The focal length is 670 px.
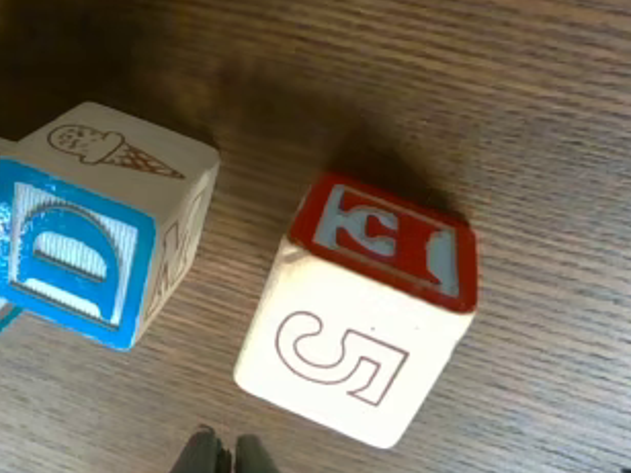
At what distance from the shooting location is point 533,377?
0.14 metres

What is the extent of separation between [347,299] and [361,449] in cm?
6.7

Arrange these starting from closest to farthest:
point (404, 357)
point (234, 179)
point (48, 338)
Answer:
point (404, 357) < point (234, 179) < point (48, 338)

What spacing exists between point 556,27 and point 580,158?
0.02 m

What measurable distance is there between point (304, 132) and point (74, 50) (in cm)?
4.8

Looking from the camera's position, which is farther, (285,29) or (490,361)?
(490,361)

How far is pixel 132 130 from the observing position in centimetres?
12.1

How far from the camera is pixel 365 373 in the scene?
10.7 cm

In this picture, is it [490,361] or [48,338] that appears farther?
[48,338]

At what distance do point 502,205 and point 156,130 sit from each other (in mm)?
64

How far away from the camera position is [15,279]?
0.362 ft

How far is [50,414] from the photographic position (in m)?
0.17

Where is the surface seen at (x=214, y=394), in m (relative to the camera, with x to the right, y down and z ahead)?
(-0.024, 0.038, 0.157)

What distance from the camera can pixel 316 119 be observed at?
0.12 m

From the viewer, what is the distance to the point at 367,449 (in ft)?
0.51

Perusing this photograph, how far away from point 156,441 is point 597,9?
13.7 cm

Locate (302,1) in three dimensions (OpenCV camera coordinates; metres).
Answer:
(-0.002, -0.040, 0.112)

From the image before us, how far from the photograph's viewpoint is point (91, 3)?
0.389 feet

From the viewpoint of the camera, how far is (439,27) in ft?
0.36

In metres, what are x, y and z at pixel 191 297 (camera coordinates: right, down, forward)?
(-0.028, 0.014, 0.146)

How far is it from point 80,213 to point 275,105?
0.135 feet

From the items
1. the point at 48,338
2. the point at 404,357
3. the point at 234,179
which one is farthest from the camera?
the point at 48,338

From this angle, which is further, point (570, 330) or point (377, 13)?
point (570, 330)
